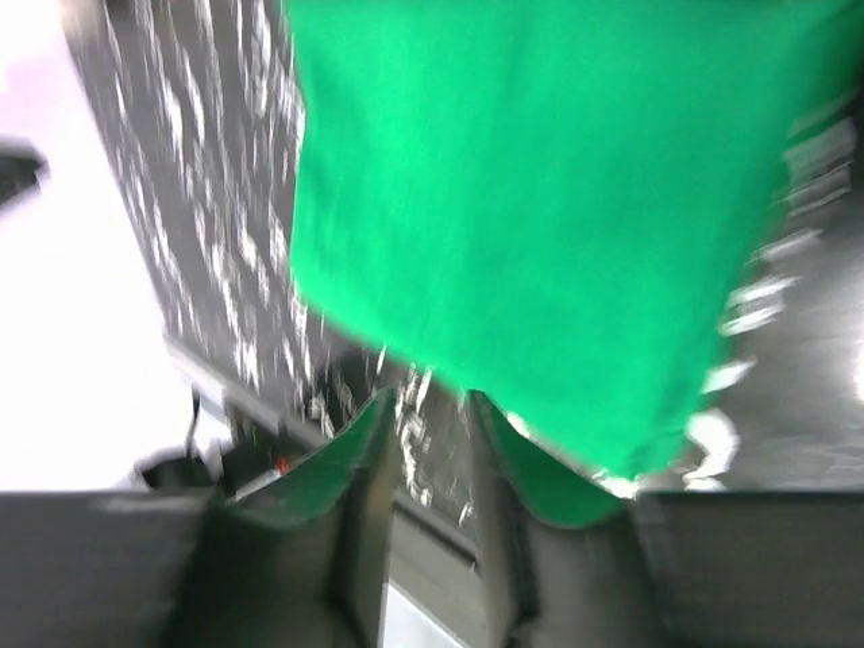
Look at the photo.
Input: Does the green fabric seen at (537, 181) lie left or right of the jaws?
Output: The answer is right.
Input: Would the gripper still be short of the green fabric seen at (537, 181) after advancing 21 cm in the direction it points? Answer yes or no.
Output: no
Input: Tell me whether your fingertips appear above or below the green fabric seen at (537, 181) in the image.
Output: The fingertips appear below the green fabric seen at (537, 181) in the image.
